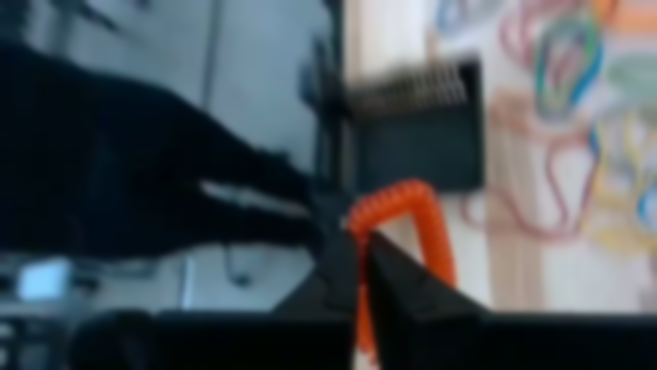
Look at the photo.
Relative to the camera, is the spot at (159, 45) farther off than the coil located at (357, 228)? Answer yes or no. Yes
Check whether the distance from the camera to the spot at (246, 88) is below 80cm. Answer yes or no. No
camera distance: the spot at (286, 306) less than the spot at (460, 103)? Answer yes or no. Yes
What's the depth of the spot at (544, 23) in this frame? About 28.4cm
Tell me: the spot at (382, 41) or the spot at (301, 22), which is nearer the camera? The spot at (382, 41)
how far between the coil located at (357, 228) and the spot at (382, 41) About 32.9cm
